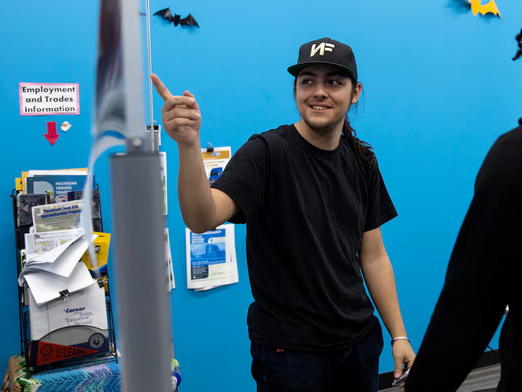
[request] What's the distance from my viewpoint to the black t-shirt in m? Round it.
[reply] It's 2.1 m away.
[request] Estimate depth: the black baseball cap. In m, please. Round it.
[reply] I'd say 2.2 m.
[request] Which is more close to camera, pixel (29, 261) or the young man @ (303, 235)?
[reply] the young man @ (303, 235)
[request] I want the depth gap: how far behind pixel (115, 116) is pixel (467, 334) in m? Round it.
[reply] 0.4 m behind.
